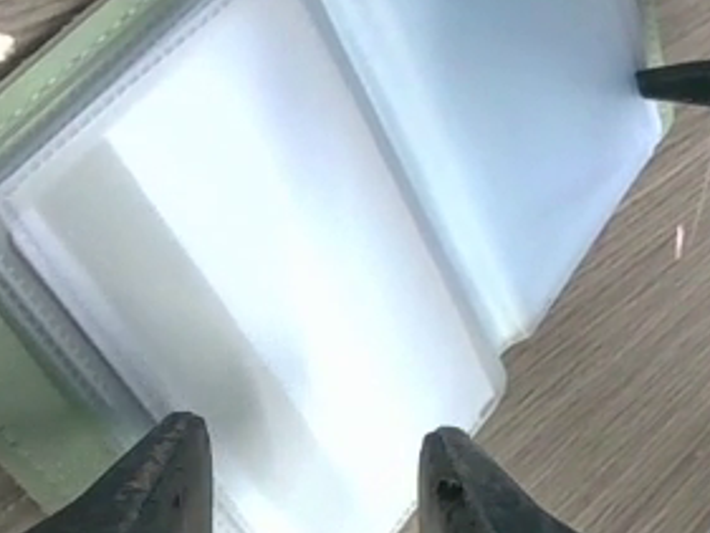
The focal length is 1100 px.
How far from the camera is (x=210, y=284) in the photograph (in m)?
0.156

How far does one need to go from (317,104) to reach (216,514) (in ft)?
0.210

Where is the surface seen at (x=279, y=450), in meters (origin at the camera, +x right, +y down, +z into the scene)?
(-0.012, 0.029, 0.171)

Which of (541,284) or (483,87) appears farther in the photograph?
(541,284)

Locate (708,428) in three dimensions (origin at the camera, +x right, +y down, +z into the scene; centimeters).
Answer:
(9.6, 4.4, 29.8)

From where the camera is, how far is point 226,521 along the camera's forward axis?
0.166 m

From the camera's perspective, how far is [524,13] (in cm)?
19.4

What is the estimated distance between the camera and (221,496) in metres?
0.165

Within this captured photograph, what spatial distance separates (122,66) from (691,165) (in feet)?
0.546

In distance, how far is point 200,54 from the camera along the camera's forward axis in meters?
0.150

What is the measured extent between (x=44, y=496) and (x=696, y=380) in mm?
193

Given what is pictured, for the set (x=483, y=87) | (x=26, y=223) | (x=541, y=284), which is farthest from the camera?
(x=541, y=284)

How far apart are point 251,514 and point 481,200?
6.9 centimetres

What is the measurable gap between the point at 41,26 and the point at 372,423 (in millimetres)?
84

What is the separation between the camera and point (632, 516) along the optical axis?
0.276 metres

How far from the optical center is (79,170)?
13.9cm

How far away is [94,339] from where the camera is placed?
0.146 metres

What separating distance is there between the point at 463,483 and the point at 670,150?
0.165 metres

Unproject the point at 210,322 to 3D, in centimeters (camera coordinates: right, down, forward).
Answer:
(-2.1, 0.8, 15.8)

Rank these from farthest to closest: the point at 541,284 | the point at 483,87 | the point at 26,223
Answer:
the point at 541,284 > the point at 483,87 > the point at 26,223

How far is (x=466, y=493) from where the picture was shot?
110 millimetres

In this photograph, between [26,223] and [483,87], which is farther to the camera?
[483,87]
